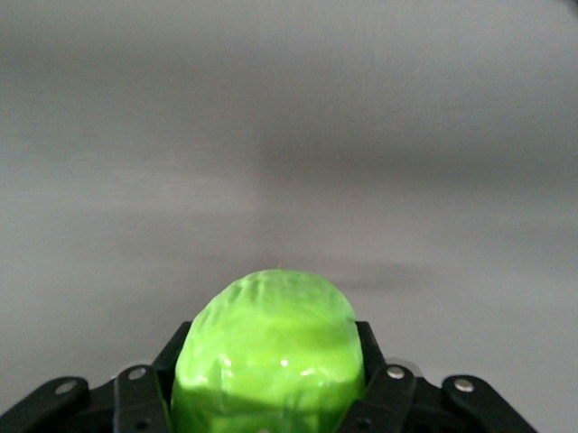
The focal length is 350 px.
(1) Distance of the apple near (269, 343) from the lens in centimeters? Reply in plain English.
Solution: That's 11.0 cm.
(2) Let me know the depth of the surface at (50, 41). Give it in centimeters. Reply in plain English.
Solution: Around 25.2 cm.
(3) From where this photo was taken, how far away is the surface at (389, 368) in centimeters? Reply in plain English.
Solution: I'd estimate 11.4 cm.
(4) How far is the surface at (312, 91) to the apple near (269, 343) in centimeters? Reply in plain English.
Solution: About 19.2 cm, straight-line.
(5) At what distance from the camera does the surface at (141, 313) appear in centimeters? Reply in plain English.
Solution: Approximately 26.9 cm.
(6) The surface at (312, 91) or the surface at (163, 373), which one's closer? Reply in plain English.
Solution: It looks like the surface at (163, 373) is nearer.
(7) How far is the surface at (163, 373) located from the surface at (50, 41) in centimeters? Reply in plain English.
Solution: Best guess: 26.2 cm.
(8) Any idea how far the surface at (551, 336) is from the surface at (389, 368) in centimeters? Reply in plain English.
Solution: Just about 22.1 cm.
